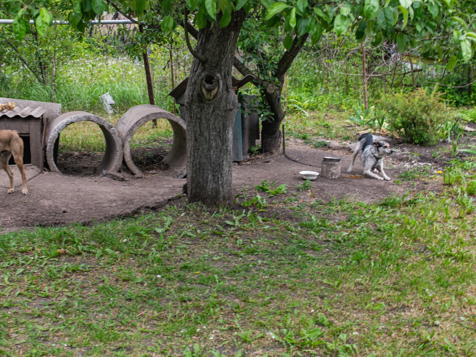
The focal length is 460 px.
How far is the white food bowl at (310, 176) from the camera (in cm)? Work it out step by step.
Edges: (298, 172), (319, 174)
Actual size ≈ 29.0 cm
Size in the image = √((319 − 298)² + (174 − 172)²) = 21 px
Distance = focal length × actual size ÷ size in the image = 460 × 29.0 ÷ 21 = 635.2 cm
